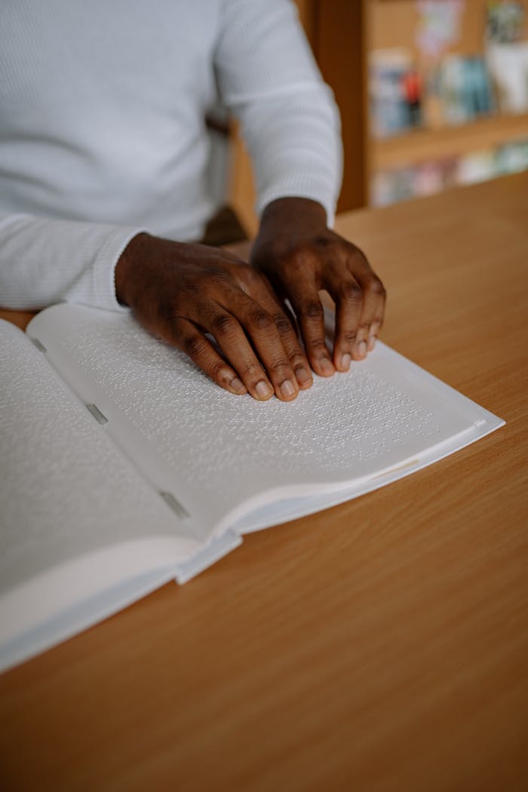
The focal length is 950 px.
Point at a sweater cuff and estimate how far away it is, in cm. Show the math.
Pixel: (109, 268)
Edges: (100, 307), (121, 227)
Size in the image = √((121 - 100)² + (307 - 227)²) = 83 px
Actual size ≈ 7.0 cm
Depth = focal length × actual size / size in the image = 950 × 7.0 / 83 = 80.1 cm
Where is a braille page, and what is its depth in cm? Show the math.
Pixel: (251, 431)
Edges: (29, 330), (498, 425)
Size in the image = √((498 - 29)² + (425 - 330)²) = 479 px
Actual size ≈ 34.1 cm
Depth = focal length × actual size / size in the image = 950 × 34.1 / 479 = 67.6 cm
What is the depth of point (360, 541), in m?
0.620
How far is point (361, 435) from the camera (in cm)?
67.1
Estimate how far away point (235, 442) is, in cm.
65.2
